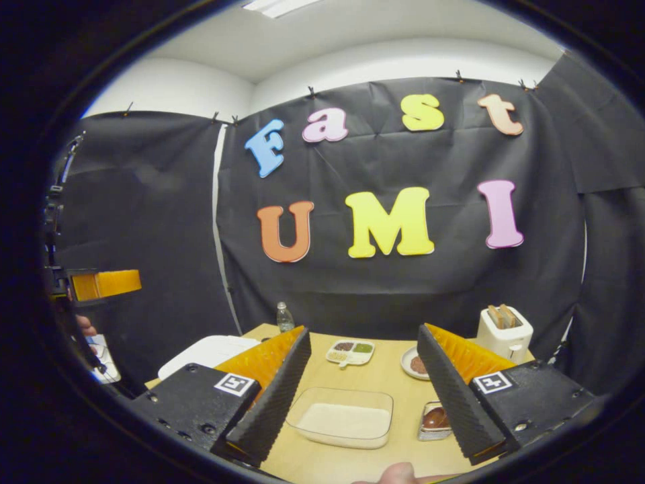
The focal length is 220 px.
Question: Is the divided dish at (349, 352) out past 30 cm from the camera?
(A) Yes
(B) No
Answer: A

Question: Is the white toaster at (504, 335) out past 20 cm from the camera?
(A) Yes
(B) No
Answer: A

Question: Is the small plate at (416, 364) out past 110 cm from the camera?
(A) Yes
(B) No
Answer: B

Question: Is the spot at pixel (326, 380) out past 100 cm from the camera?
(A) No
(B) Yes
Answer: A

Question: Is the spot at pixel (418, 105) out past 34 cm from the camera?
(A) Yes
(B) No
Answer: A

Question: Is the spot at pixel (223, 291) out past 140 cm from the camera?
(A) Yes
(B) No
Answer: B

